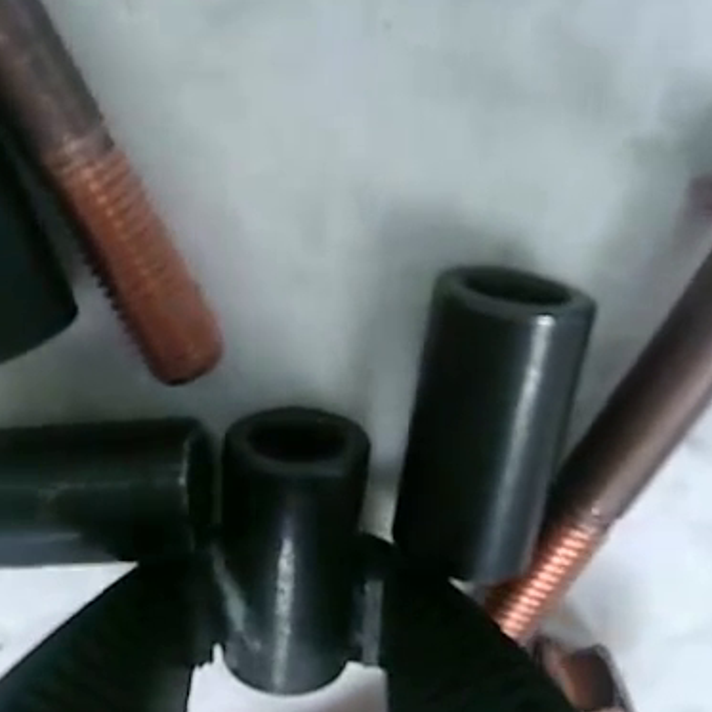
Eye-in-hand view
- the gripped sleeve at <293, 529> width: 1.9 centimetres.
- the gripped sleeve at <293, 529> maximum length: 3.9 centimetres.
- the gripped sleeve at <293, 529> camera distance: 10.9 centimetres.
